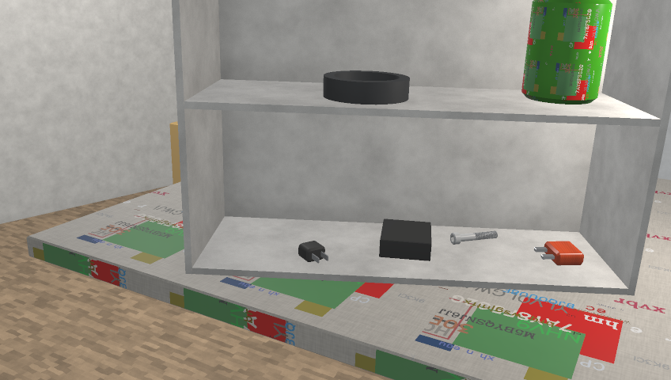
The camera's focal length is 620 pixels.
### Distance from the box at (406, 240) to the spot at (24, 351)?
Roughly 168.9 centimetres.

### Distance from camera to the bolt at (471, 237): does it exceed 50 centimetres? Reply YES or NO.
YES.

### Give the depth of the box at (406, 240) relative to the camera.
Roughly 75.3 centimetres.

